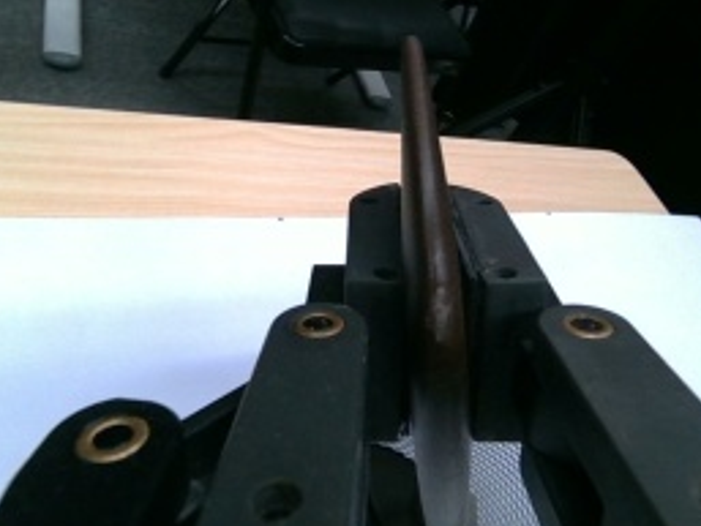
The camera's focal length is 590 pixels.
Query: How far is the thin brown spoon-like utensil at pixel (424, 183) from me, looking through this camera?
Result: Maybe 9.5 centimetres.
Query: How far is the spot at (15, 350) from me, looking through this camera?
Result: Maybe 23.7 centimetres.
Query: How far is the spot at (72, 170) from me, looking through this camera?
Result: Maybe 31.9 centimetres.
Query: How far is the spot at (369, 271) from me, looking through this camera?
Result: Maybe 9.1 centimetres.
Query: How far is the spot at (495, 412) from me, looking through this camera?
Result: Maybe 8.8 centimetres.
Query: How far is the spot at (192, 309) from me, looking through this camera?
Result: Maybe 27.5 centimetres.
